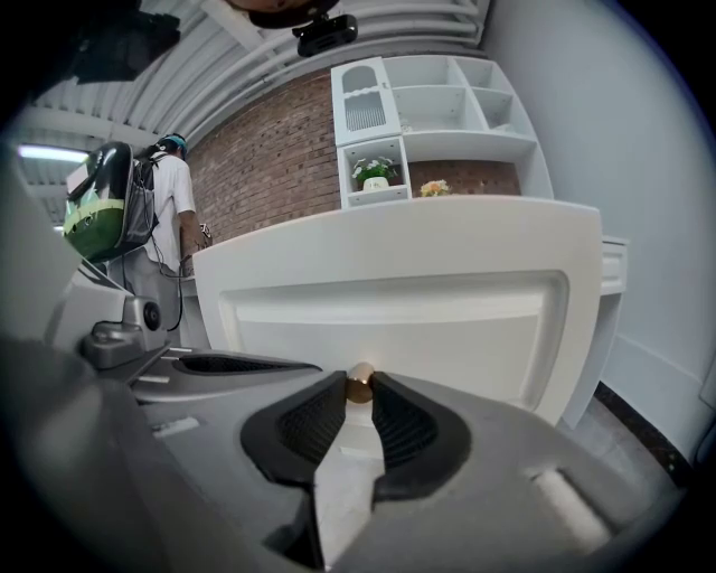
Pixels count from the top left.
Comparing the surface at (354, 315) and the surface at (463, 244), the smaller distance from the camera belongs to the surface at (463, 244).
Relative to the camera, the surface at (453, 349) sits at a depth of 98 mm.
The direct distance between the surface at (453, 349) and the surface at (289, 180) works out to 1351 mm.
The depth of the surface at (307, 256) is 108 mm.
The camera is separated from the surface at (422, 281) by 99 mm.
